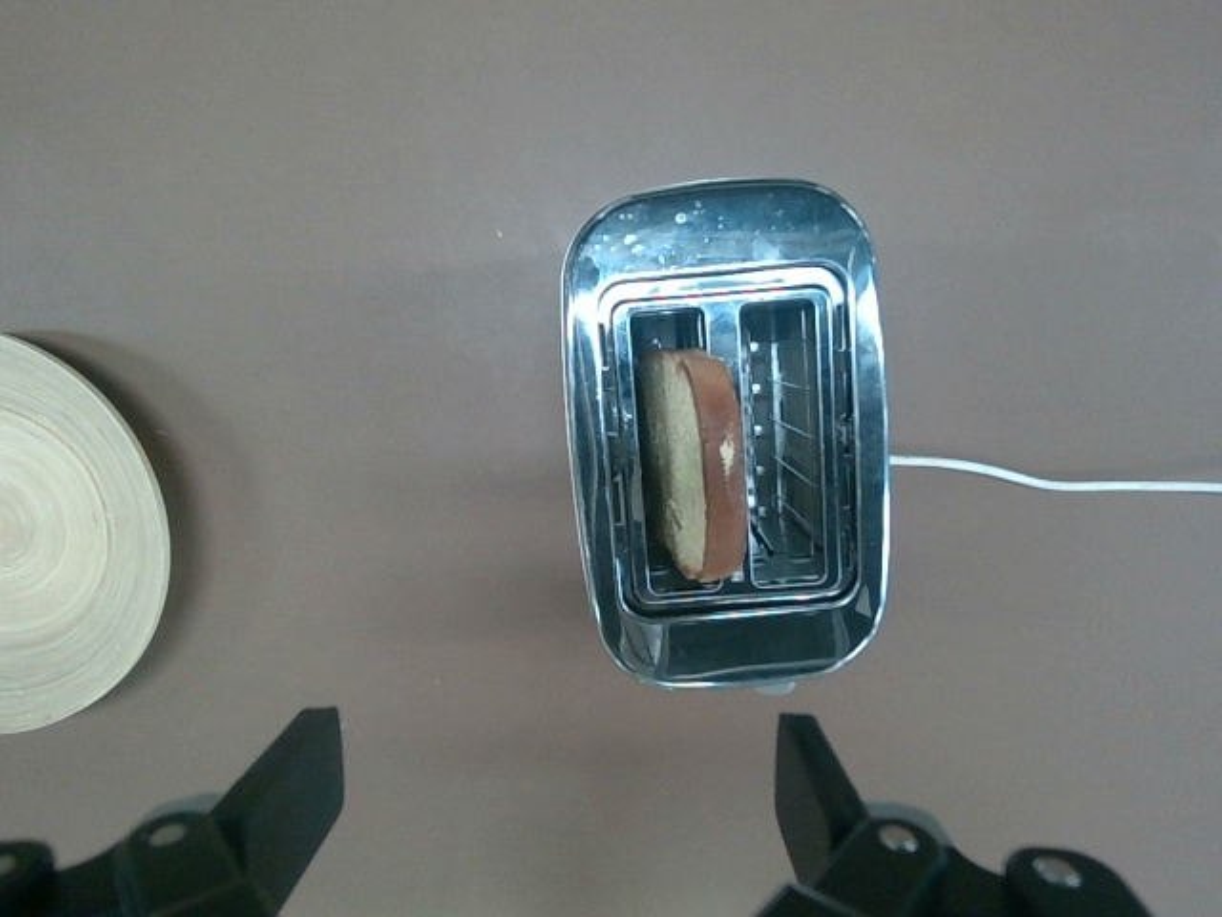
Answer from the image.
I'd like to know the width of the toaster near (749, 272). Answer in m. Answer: Approximately 0.154 m.
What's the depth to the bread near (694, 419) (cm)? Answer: Around 31.2 cm.
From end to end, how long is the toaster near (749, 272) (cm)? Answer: close to 24.8 cm
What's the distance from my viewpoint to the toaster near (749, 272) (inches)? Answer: Looks like 13.6 in.
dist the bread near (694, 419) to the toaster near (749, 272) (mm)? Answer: That's roughly 83 mm.
